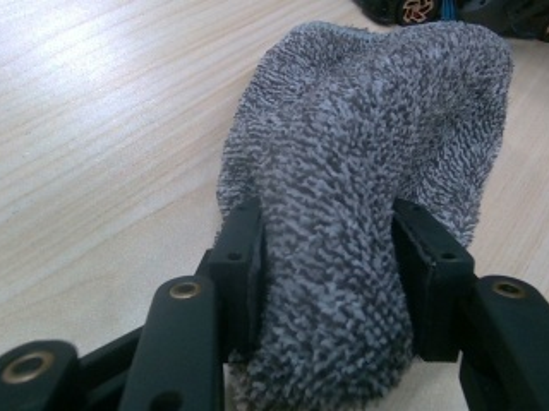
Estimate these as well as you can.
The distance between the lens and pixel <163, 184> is 5.3 in.
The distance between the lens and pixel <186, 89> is 6.4 in.
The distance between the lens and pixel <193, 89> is 6.4 in.
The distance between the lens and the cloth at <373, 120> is 3.5 in.
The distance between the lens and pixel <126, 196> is 5.2 in.
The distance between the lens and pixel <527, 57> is 8.0 in.
